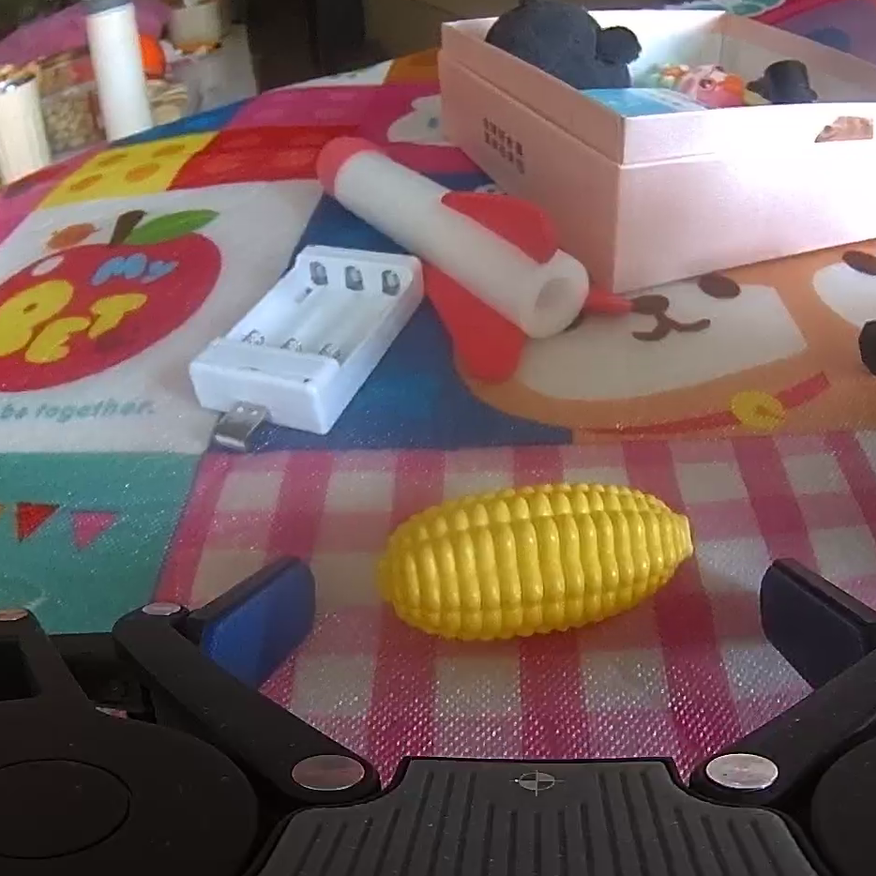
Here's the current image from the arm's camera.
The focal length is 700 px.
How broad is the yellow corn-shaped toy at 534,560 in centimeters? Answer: 2.9cm
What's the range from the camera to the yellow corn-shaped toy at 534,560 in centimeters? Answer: 13.1cm
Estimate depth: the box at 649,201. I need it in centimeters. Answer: 22.9cm
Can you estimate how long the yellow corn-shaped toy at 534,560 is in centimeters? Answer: 6.6cm
